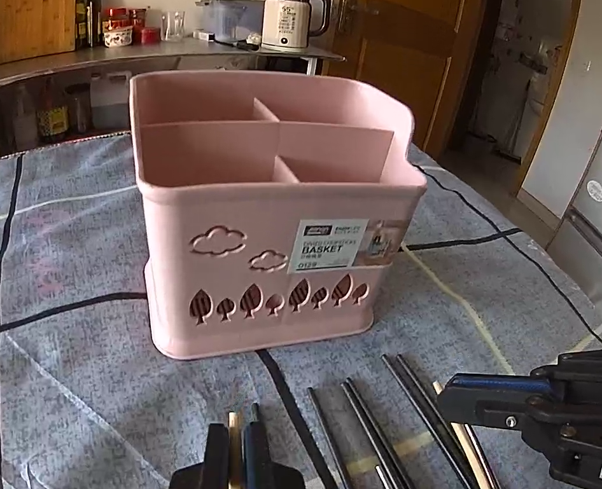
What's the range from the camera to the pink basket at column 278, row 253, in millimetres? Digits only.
194
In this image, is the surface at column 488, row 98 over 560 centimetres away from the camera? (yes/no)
No.
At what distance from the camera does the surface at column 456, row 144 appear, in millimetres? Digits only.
3181
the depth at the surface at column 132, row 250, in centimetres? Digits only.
27.3
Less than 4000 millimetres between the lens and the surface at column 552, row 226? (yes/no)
Yes.
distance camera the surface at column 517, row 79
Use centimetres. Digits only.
317.0
